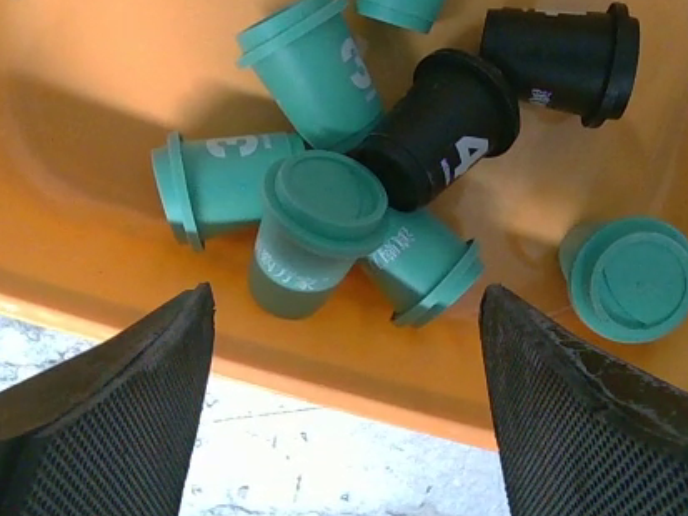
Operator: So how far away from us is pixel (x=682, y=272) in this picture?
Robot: About 18.0 cm from the camera.
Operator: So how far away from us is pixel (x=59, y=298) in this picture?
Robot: About 16.2 cm from the camera.
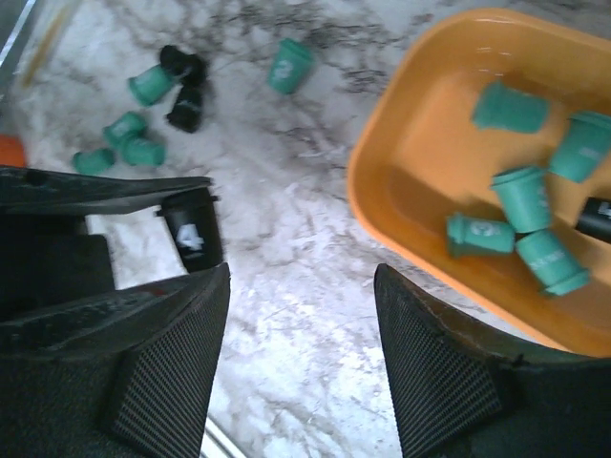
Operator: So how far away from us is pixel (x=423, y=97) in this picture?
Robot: About 29.7 cm from the camera.
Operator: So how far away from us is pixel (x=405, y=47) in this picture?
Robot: About 31.5 cm from the camera.
